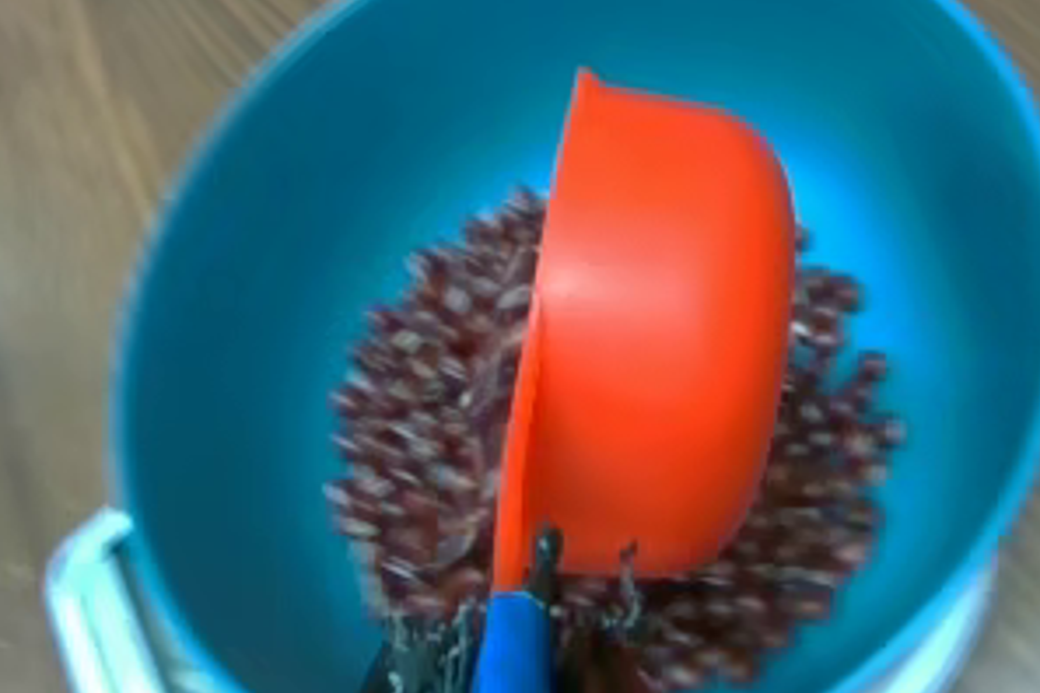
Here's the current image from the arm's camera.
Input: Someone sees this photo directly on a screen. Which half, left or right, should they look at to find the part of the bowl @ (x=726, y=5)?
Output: right
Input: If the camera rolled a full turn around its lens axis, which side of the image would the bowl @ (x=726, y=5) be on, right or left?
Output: right
